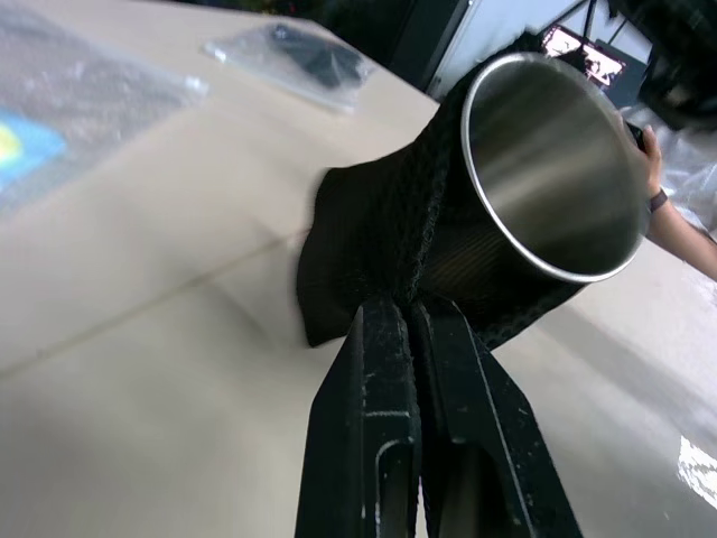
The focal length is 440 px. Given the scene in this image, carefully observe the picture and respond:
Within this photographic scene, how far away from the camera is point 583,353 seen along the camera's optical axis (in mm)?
333

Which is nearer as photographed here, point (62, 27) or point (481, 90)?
point (481, 90)

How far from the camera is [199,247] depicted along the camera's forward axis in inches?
9.95

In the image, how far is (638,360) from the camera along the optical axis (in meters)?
0.359

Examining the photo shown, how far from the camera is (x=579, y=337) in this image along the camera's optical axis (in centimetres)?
34.7

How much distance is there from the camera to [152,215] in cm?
25.7

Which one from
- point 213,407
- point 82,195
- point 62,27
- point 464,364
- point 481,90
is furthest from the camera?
point 62,27

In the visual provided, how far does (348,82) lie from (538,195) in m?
0.508

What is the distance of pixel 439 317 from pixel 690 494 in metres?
0.288

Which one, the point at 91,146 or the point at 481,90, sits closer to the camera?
the point at 481,90

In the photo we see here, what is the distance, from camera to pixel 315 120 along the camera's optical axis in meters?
0.457

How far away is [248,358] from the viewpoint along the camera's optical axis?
0.688 ft

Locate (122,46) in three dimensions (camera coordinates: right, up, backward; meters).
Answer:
(-0.213, 0.203, -0.398)

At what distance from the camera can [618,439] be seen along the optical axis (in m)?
0.274

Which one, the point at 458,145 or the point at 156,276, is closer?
the point at 458,145

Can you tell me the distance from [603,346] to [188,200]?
1.078 feet

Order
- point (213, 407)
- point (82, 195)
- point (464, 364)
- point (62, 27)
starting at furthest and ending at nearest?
point (62, 27) > point (82, 195) > point (213, 407) > point (464, 364)

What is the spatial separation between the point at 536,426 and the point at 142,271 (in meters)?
0.211

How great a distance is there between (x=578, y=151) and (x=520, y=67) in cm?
3.1

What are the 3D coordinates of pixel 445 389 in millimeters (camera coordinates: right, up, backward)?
(12, -17, -63)

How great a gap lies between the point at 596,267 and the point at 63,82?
36.7 cm

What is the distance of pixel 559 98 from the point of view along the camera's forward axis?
11.2 centimetres

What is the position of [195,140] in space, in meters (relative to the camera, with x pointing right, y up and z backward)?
(-0.123, 0.098, -0.335)
